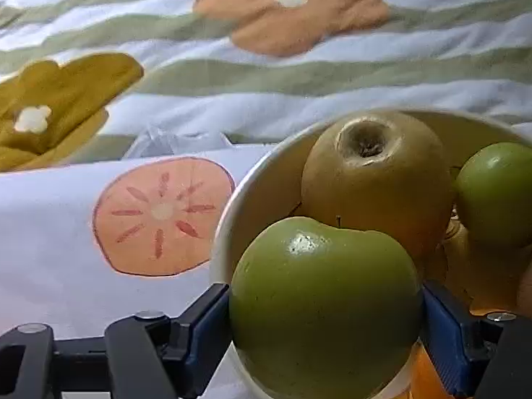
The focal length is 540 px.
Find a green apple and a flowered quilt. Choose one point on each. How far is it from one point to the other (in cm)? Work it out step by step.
Green apple: pixel (326, 305), depth: about 12.3 cm
Flowered quilt: pixel (257, 18), depth: about 76.5 cm
Difference across the image: about 27.6 cm
Depth difference = 76.5 - 12.3 = 64.2 cm
Total distance = sqrt(difference across the image^2 + depth difference^2) = sqrt(27.6^2 + 64.2^2) = 69.9 cm
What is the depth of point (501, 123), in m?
0.291
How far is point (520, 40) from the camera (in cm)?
72.7
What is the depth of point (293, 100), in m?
0.647
